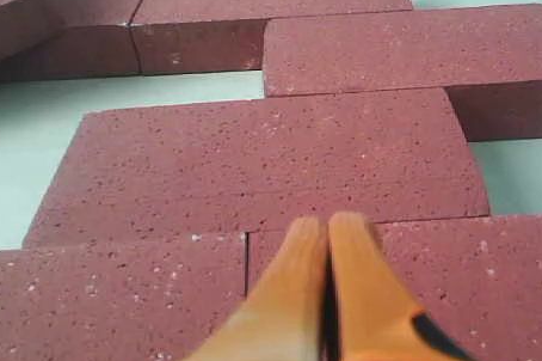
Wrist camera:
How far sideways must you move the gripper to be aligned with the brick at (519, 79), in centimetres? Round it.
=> right 13
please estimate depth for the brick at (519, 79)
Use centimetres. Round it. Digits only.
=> 40
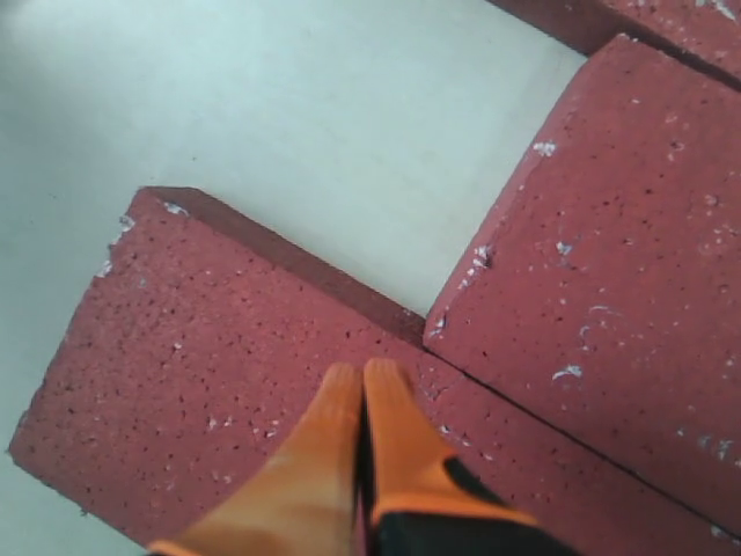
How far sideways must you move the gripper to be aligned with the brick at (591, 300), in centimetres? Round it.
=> right 7
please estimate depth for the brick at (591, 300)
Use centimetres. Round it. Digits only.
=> 19
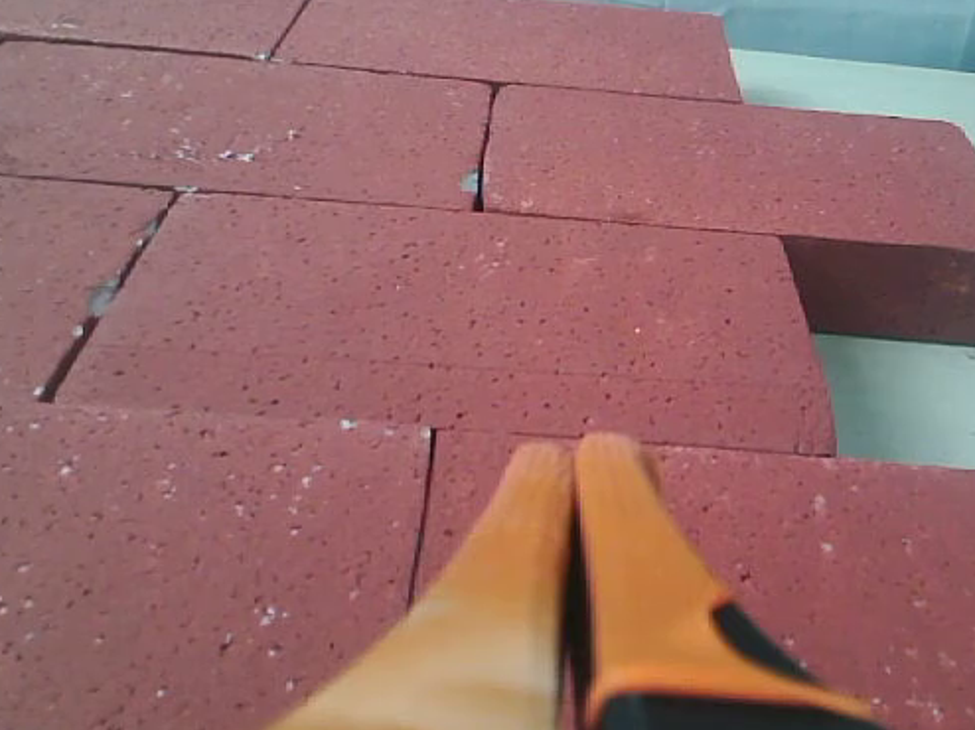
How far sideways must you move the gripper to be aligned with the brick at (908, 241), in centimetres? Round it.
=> right 14
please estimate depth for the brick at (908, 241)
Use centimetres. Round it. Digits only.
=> 40
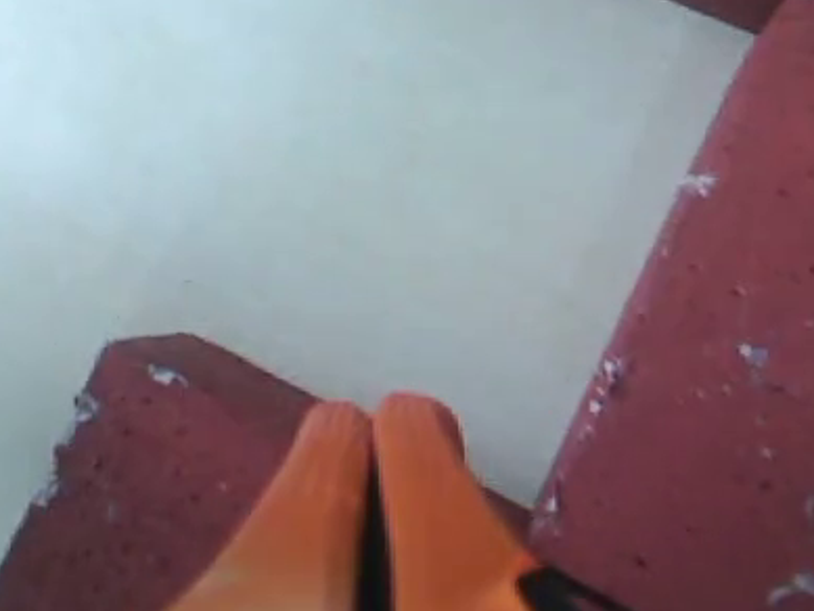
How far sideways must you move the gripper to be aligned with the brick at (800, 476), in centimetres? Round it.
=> right 8
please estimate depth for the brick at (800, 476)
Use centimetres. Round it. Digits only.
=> 19
